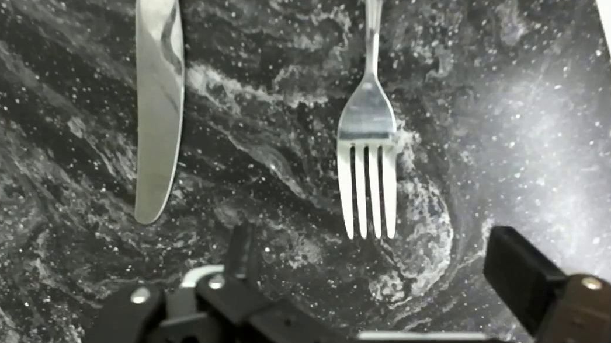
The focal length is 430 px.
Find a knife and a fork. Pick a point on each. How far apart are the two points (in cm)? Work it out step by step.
Knife: at (159, 44), depth ~ 18.4 cm
Fork: at (367, 128), depth ~ 19.4 cm
Offset across the image ~ 9.7 cm
Depth offset = 19.4 - 18.4 = 1.0 cm
Total distance = sqrt(offset across the image**2 + depth offset**2) = sqrt(9.7**2 + 1.0**2) = 9.8 cm
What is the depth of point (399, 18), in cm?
18.6
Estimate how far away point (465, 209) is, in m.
0.21
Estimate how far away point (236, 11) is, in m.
0.18
